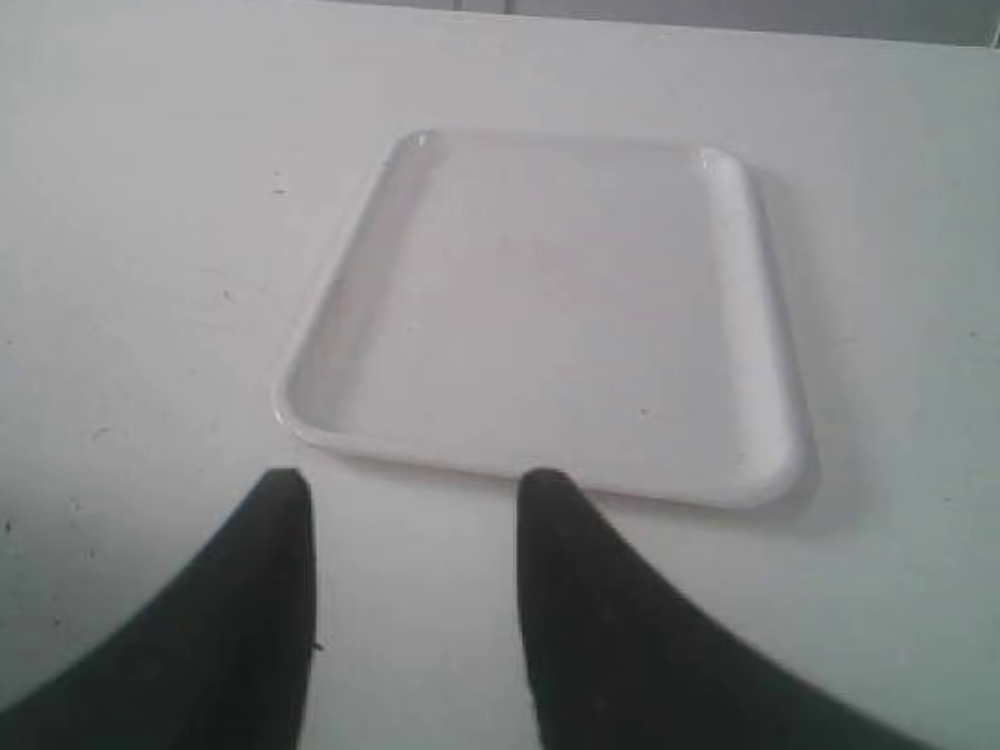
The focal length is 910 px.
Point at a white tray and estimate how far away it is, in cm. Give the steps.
Pixel: (547, 319)
Endpoints: (332, 274), (785, 338)
Span in the image = sqrt((785 - 332)^2 + (338 - 274)^2) = 457 px
True span: about 19.1 cm
Distance = focal length * true span / span in the image = 910 * 19.1 / 457 = 38.0 cm
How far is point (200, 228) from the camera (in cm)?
45.4
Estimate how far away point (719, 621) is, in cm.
26.8
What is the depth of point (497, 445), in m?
0.33
